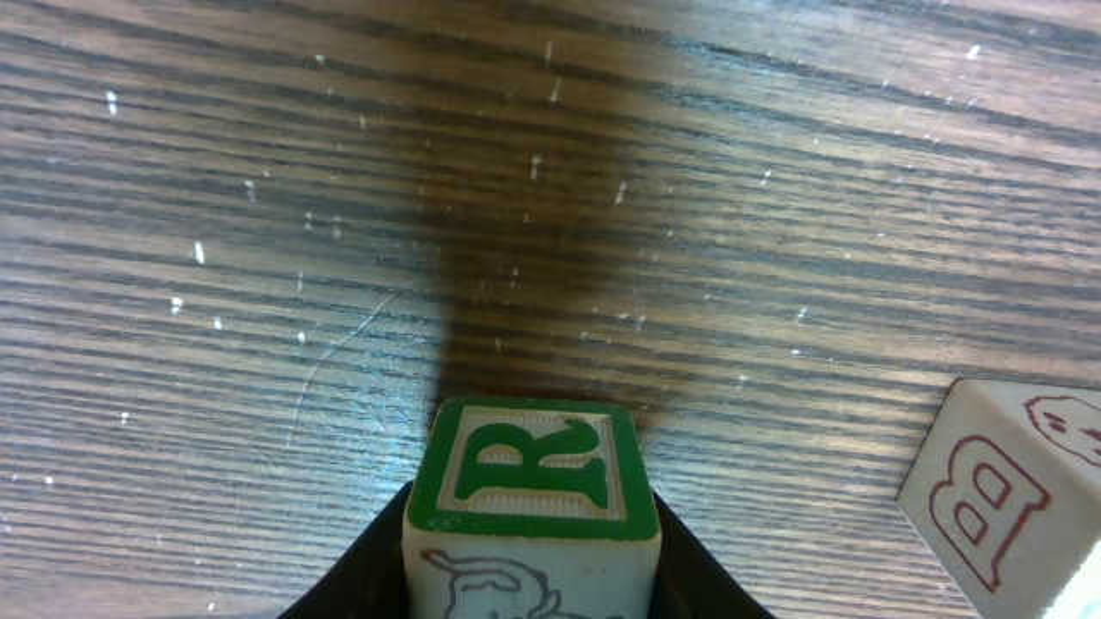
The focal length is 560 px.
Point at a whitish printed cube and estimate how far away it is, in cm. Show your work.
Pixel: (534, 533)
Edge pixels: (406, 508), (654, 508)
Span in the image = 654 − 406 = 248 px
True span ≈ 3.2 cm
Depth = focal length × true span ÷ span in the image = 560 × 3.2 ÷ 248 = 7.2 cm
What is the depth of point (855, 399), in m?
0.10
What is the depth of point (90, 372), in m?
0.10
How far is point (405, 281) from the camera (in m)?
0.09
